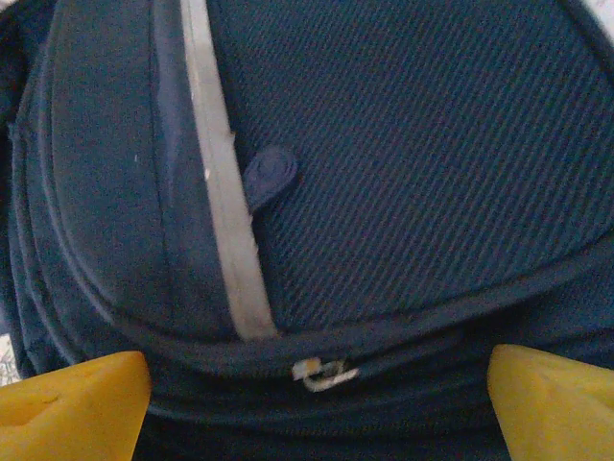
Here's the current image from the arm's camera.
In this picture, how far from the camera is the spot at <261, 234> (centimeters)?
~9.8 centimetres
the camera and the spot at <212, 429> more than 7 centimetres apart? Yes or no?
Yes
Can you tell how far the spot at <335, 330> is from the camera (centimeters)?
~8.8 centimetres
Estimate how far from the lens the spot at <406, 396> is. (Unit: centimeters)
~9.5 centimetres
Checking: how far is the spot at <415, 260> from my camera right now (centimeters)?
~9.0 centimetres
Tell me if the spot at <384, 316> is nearer to the camera than 21 centimetres. Yes or no?
Yes
